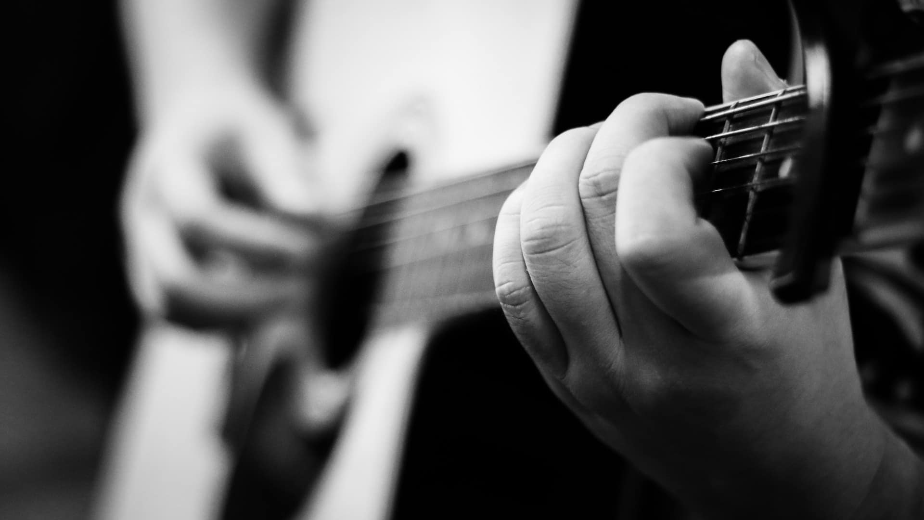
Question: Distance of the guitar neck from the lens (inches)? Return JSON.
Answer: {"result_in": 21.7}

